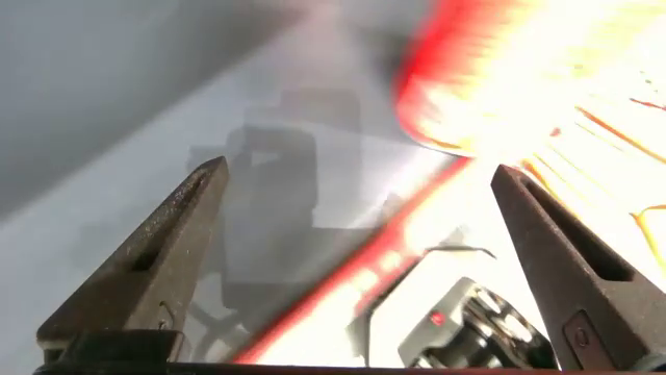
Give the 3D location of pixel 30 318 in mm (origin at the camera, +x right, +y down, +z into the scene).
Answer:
(-144, 60, 158)

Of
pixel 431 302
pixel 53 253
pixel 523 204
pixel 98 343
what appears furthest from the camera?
pixel 431 302

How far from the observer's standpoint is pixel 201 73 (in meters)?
0.194

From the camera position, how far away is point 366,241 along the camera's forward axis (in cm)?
17.5

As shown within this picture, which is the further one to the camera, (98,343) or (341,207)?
(341,207)

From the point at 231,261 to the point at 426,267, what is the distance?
0.801m

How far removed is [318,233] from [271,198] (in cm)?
3.1

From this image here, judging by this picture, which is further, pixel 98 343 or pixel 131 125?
pixel 131 125

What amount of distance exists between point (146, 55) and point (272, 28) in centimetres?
7.5

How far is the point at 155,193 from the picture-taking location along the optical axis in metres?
0.176

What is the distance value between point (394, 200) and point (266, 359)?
10.0 cm

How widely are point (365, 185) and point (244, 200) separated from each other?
64mm

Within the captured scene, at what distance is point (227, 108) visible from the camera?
190 millimetres

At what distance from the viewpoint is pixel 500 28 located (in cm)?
12.1

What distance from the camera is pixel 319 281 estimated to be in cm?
16.9

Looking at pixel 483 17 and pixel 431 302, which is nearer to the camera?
pixel 483 17

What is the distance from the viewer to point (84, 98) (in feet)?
0.615

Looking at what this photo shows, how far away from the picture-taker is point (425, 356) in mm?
858

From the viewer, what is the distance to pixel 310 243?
0.172m

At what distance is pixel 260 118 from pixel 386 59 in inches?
3.26

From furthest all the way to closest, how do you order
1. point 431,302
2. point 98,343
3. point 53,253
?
point 431,302 → point 53,253 → point 98,343

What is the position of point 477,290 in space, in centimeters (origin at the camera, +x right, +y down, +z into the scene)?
(38.1, 26.6, 92.0)

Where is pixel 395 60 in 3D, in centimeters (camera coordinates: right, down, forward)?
(3.6, -7.8, 20.4)
